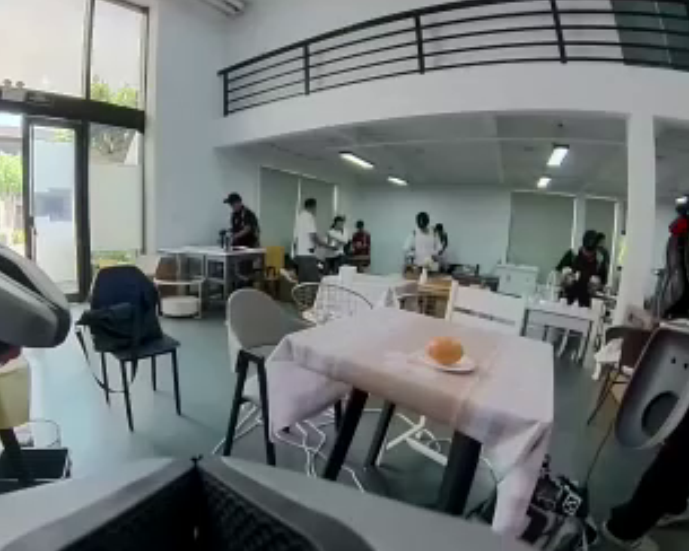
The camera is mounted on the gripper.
Query: Please give distance of the point at column 457, row 400 from the food at column 448, row 355. Give it in m. Digits only.
Result: 0.17
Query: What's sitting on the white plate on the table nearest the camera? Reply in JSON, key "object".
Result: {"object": "a round orange-brown item that looks like a bread roll"}
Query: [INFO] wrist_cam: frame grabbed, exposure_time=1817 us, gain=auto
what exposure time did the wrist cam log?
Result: 1817 us
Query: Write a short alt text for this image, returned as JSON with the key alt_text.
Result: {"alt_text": "Wide-angle view of a bright room with tables and chairs, and several people working in the background under a balcony"}
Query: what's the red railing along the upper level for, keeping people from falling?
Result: Looks like it, but the railing is black.
